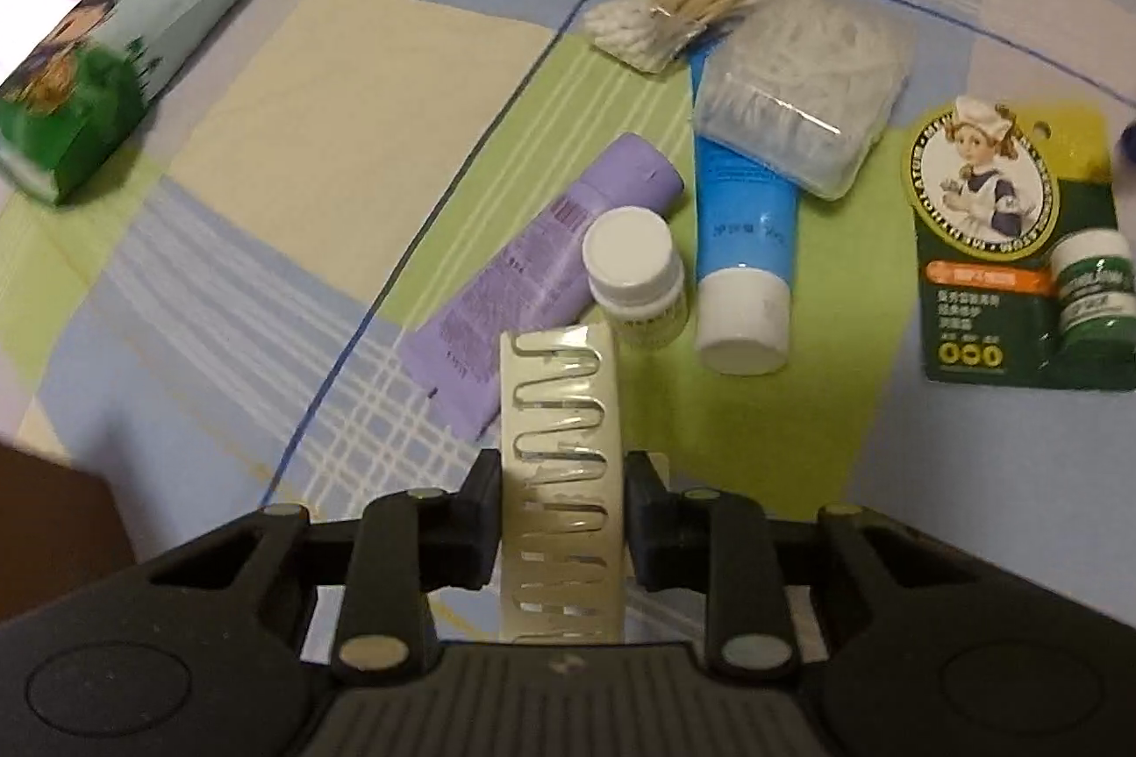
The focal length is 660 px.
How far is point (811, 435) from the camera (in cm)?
18.1
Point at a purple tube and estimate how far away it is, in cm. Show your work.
Position in the image: (533, 283)
Opposite edges: (432, 396), (648, 144)
Apparent size = sqrt((648 - 432)**2 + (396 - 144)**2) = 332 px
Physical size ~ 10.8 cm
Distance from the camera = focal length * physical size / apparent size = 660 * 10.8 / 332 = 21.5 cm
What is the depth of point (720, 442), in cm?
18.7
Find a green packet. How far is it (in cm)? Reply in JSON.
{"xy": [80, 93], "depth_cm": 27.1}
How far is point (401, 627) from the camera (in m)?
0.064
